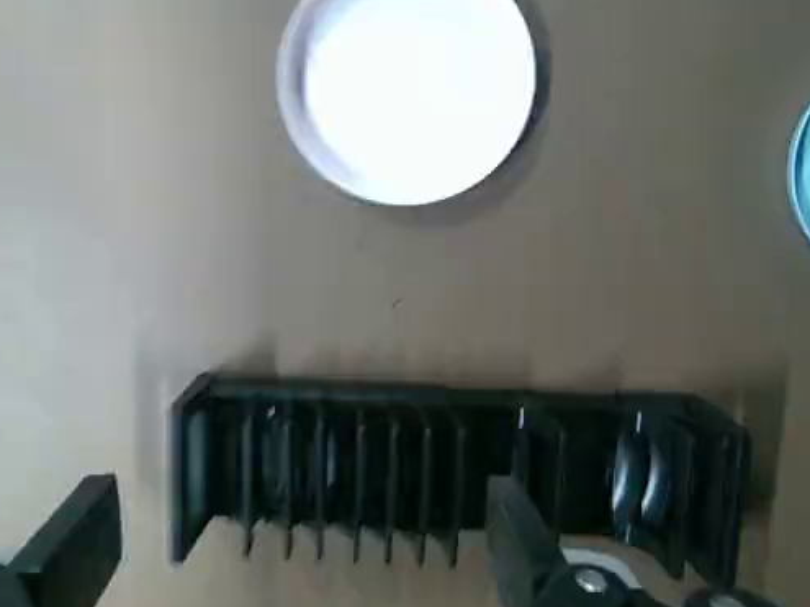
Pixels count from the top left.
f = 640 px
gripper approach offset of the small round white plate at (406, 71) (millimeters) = 347
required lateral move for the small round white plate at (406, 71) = right
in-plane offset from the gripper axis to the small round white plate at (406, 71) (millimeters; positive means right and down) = 56, -160
